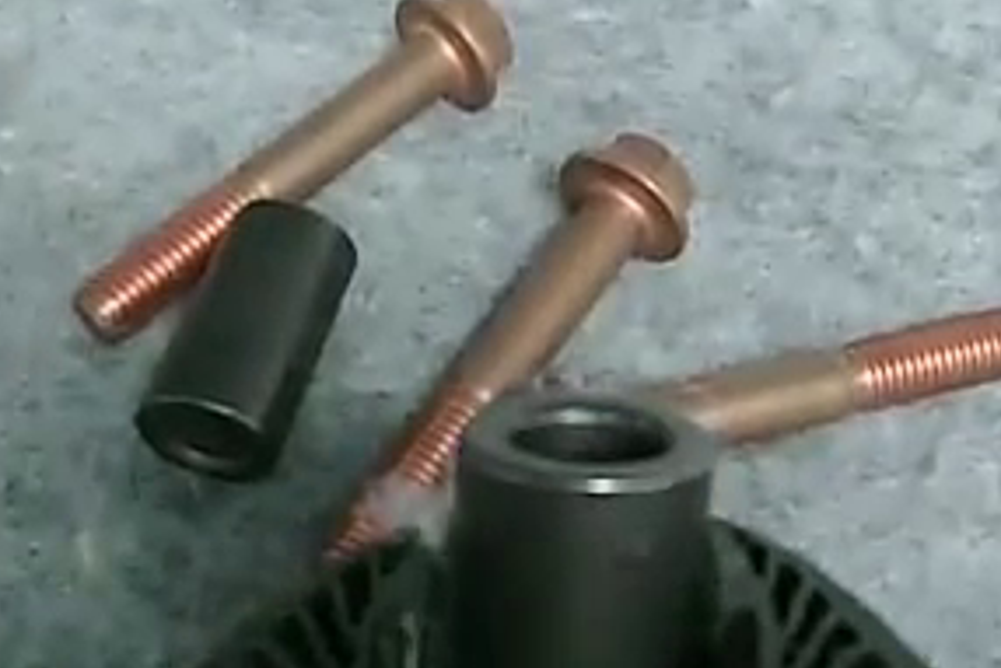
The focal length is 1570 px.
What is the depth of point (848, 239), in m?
0.233
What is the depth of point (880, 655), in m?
0.108
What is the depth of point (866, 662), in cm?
10.8
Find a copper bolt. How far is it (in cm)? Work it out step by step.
Location: (456, 50)
Edges: (81, 287), (499, 17)
Apparent span = √((499 - 81)² + (287 - 17)²) = 498 px
True span ≈ 7.1 cm
Depth = focal length · true span / apparent span = 1570 · 7.1 / 498 = 22.4 cm
